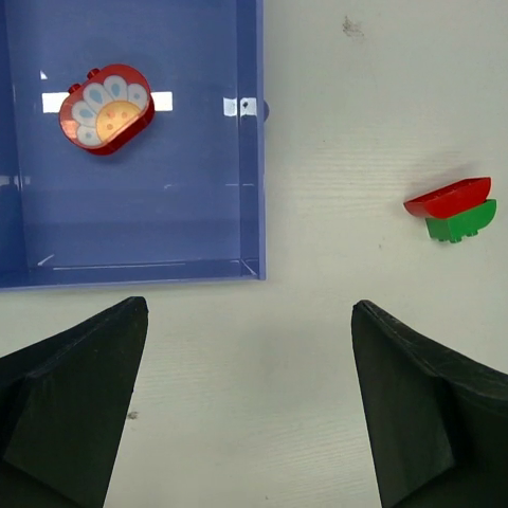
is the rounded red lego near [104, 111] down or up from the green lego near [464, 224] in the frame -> up
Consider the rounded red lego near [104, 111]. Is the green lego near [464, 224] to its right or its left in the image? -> right
